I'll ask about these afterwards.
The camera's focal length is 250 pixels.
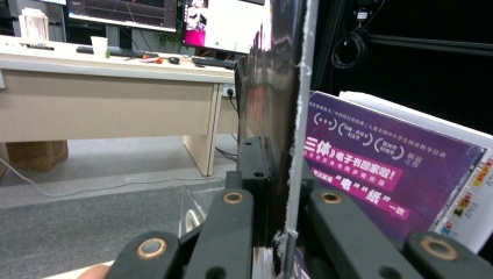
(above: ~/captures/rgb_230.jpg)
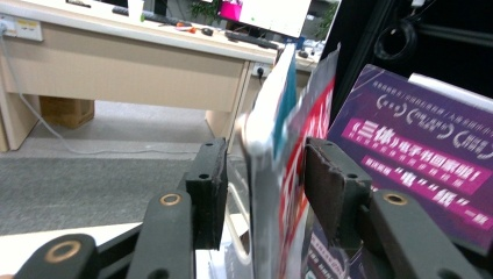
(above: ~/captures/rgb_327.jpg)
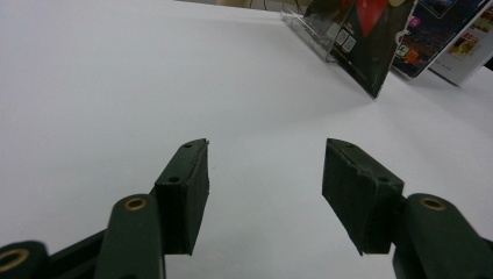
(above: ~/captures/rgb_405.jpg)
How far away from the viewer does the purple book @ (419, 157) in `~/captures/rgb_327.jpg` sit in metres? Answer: 0.24
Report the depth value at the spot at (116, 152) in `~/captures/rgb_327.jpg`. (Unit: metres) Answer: 1.53
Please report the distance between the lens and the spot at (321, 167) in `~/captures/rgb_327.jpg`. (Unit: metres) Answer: 0.09
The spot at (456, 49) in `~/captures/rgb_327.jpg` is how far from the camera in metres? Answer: 0.99
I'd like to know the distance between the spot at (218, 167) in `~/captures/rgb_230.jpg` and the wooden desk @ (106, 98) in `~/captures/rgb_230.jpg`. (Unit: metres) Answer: 0.95
